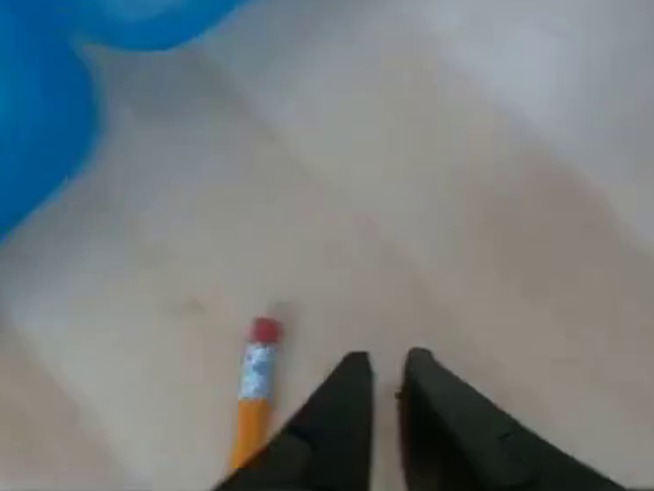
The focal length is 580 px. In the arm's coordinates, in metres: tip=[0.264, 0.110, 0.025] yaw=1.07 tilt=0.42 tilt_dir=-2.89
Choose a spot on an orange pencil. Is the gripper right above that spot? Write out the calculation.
Orange pencil: pixel (246, 445)
Spot straight below the gripper: (380, 375)
Gap right in the image: about -0.007 m
Gap up in the image: about 0.001 m
Image right, in the arm's axes = (cos(yaw), sin(yaw)) = (cos(1.07), sin(1.07)) = (0.480, 0.877)
Image up, in the arm's axes = (-sin(yaw), cos(yaw)) = (-0.877, 0.480)
Move = gap right * image right + gap up * image up = -0.007 * (0.480, 0.877) + 0.001 * (-0.877, 0.480) = (-0.004, -0.006) m
New position = tip + move = (0.264, 0.110) + (-0.004, -0.006) = (0.260, 0.104) m
Length of the move = sqrt((-0.004)^2 + (-0.006)^2) = 0.007 m
Lined up (within 0.02 m)? 0.007 < 0.02, so yes
